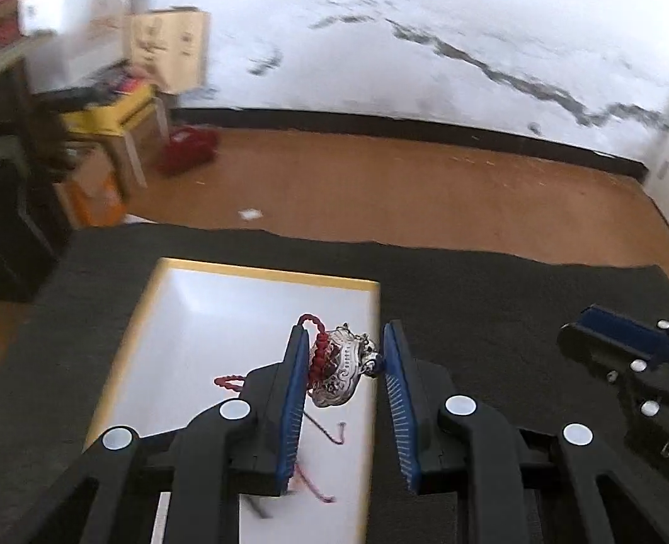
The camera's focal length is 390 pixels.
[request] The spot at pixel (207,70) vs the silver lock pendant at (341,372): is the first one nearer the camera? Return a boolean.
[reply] False
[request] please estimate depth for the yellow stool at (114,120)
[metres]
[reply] 1.039 metres.
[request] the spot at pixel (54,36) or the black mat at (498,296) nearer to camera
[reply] The black mat at (498,296).
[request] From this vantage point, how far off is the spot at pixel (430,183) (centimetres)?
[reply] 143.3 centimetres.
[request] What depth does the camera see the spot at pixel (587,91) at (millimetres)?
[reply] 1309 millimetres.
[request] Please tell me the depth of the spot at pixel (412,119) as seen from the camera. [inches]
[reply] 60.6 inches.
